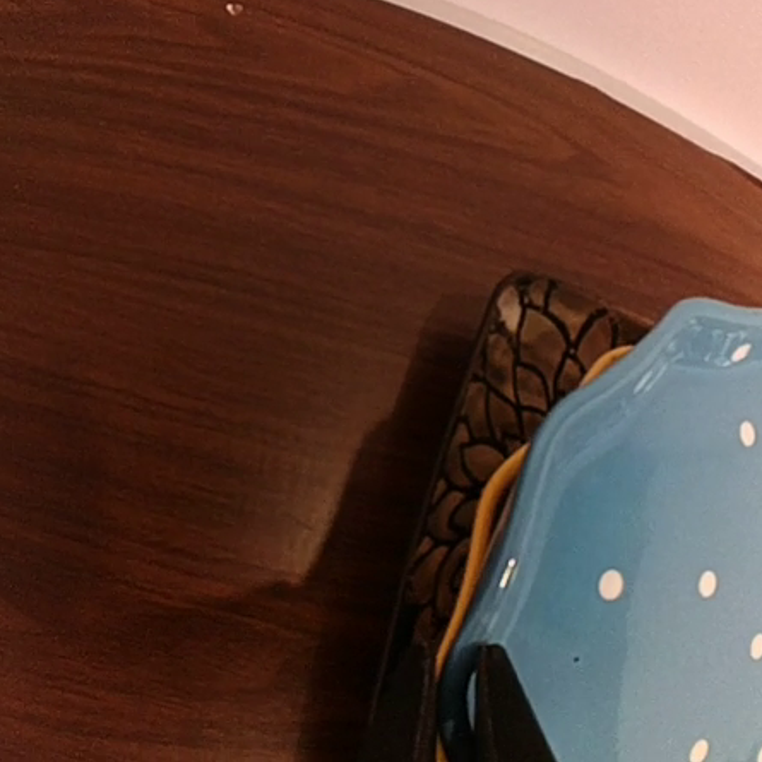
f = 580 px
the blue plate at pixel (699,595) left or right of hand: right
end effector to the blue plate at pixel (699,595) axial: 0.033 metres
